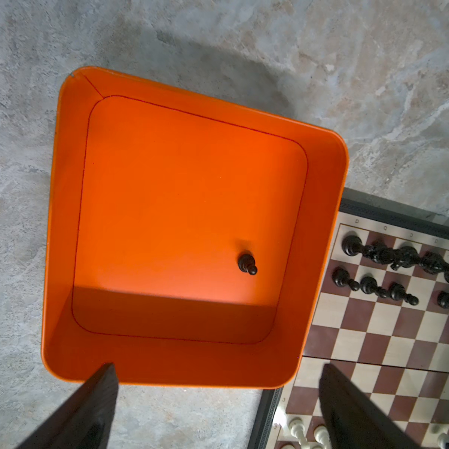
> If horizontal pixel positions are counted from the image's right edge, is the black chessman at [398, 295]'s value smaller or larger than the gripper's?
[a] larger [b] smaller
b
> Taking min over x of the image's centre point and the glossy black pawn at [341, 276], which would be picked, the centre or the object?
[a] the centre [b] the object
a
> If a pan meant to centre the glossy black pawn went the wrong way, which edge of the view would the glossy black pawn drift toward, left or right?
[a] left [b] right
b
> If the gripper moved right, as seen from its wrist camera, would that carry it toward the black chessman?
[a] yes [b] no
a
